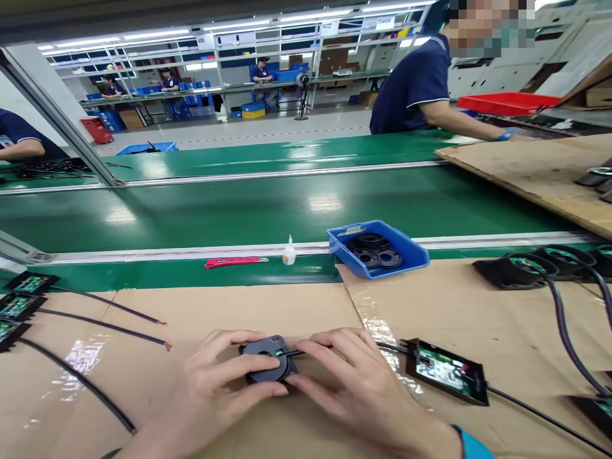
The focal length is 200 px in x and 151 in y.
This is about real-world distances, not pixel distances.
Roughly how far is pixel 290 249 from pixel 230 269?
135 mm

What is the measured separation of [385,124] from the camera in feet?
3.928

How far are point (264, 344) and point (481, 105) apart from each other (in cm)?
215.5

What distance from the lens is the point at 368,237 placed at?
0.456 meters

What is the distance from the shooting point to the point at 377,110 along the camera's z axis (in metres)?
1.178

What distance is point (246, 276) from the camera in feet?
1.251

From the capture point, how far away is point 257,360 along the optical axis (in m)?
0.194

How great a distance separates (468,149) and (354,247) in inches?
28.71

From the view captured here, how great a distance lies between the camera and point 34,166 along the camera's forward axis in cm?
65.6

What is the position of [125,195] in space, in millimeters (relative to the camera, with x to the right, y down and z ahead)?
(-710, -182, 641)

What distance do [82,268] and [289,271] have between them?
451 millimetres

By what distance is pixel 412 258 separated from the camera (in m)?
0.419

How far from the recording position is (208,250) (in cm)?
41.3

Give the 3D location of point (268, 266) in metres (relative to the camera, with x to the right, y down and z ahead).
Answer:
(-0.077, 0.102, 0.408)

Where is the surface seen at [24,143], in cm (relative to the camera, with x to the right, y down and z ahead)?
(-136.0, -57.4, 64.5)

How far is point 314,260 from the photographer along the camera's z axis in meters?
0.435
